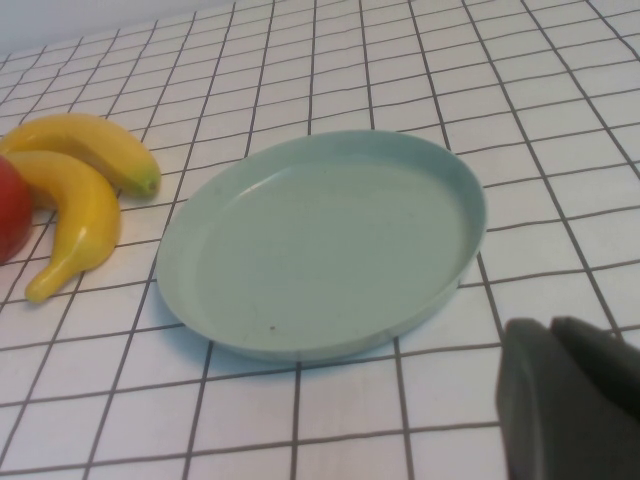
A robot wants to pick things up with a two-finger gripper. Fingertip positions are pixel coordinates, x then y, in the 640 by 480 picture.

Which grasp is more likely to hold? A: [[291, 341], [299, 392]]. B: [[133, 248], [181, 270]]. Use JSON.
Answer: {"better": "A", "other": "finger_hits_object"}

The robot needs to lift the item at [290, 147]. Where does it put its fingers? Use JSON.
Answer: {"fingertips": [[411, 275], [501, 299]]}

